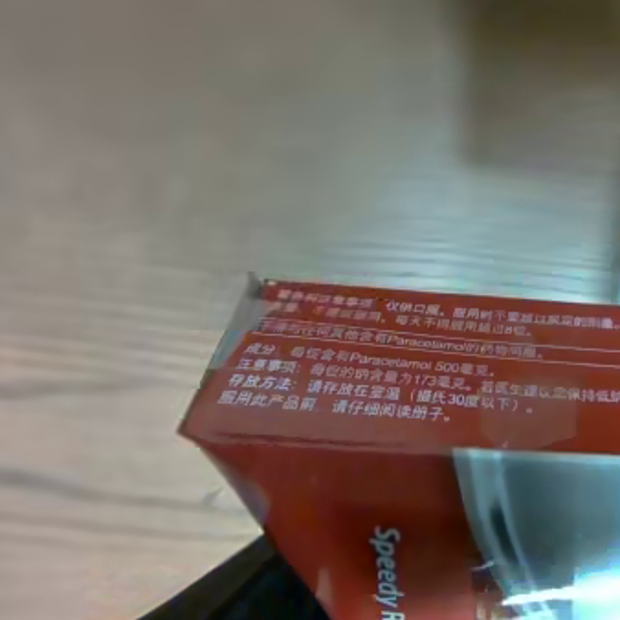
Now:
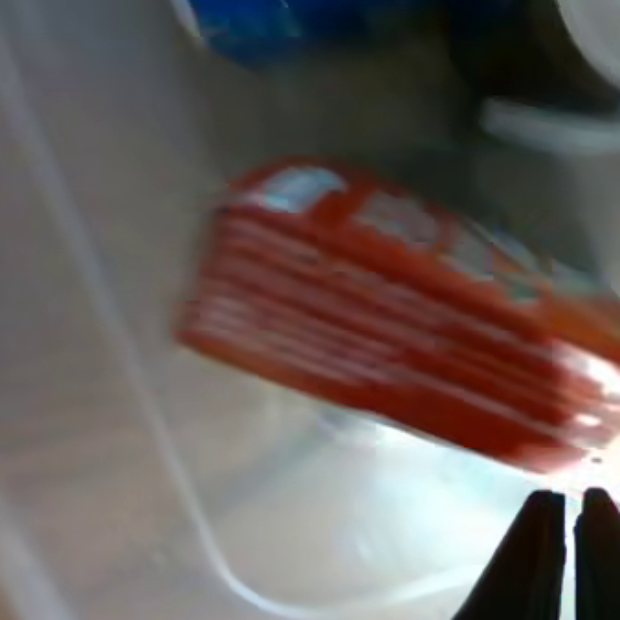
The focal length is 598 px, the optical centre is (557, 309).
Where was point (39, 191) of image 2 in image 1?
out of view
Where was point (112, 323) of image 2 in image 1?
out of view
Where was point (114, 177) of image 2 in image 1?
out of view
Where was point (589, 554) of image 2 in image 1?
on the gripper
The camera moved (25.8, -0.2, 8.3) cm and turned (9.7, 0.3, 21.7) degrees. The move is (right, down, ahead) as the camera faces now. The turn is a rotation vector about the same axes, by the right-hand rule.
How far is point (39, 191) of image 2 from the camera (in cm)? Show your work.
Same point in image 1: out of view, so can't triangulate
Depth by eye ≈ 15.0 cm
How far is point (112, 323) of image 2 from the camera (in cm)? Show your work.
Same point in image 1: out of view, so can't triangulate
Depth by eye ≈ 16.1 cm
